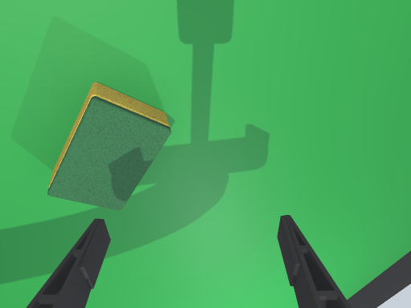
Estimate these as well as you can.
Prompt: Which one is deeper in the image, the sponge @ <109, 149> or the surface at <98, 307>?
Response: The surface at <98, 307>.

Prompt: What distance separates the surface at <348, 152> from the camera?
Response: 36.9 cm.

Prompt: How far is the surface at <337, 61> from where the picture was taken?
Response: 27.6 cm.

